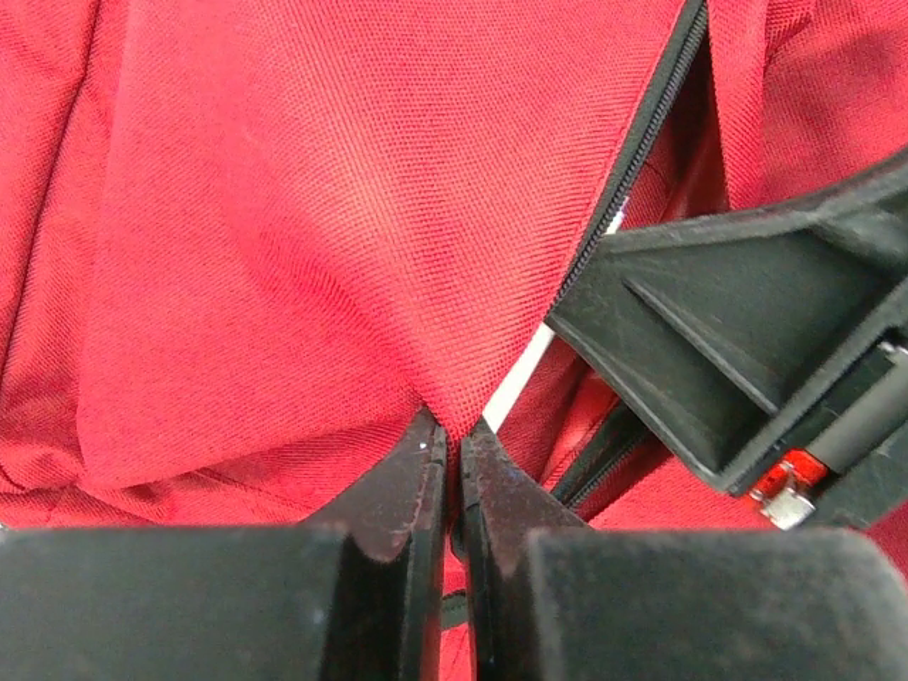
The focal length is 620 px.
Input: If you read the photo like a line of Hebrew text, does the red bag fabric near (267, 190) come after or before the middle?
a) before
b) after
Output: b)
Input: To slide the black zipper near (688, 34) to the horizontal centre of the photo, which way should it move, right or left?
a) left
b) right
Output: a)
